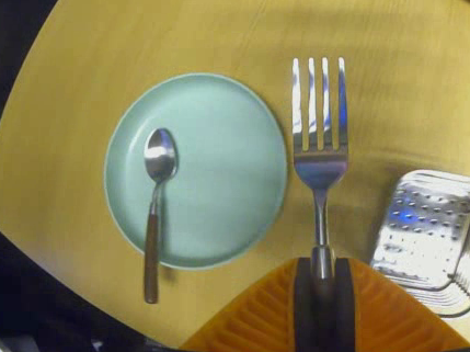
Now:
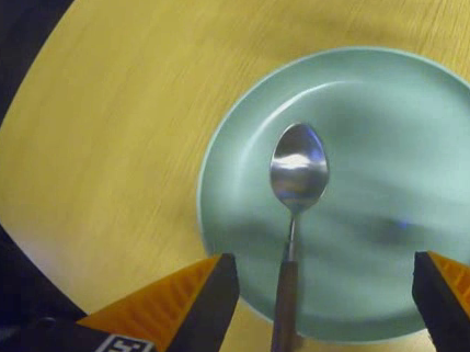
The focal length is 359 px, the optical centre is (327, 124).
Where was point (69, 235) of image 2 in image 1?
[47, 224]
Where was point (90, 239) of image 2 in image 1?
[60, 224]
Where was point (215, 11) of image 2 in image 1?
[116, 57]
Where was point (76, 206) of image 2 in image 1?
[49, 204]
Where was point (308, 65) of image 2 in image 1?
[160, 91]
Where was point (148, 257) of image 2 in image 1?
[93, 228]
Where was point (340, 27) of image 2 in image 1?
[188, 59]
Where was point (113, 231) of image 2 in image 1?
[72, 216]
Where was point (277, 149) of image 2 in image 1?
[151, 147]
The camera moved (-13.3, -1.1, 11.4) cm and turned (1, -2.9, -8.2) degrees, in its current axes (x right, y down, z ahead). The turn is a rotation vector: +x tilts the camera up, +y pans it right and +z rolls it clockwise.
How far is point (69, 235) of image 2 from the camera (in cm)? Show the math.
In image 1: (47, 224)
Lens distortion: too large to triangulate
Depth ≈ 24.8 cm
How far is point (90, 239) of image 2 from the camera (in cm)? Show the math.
In image 1: (60, 224)
Lens distortion: too large to triangulate
Depth ≈ 24.4 cm
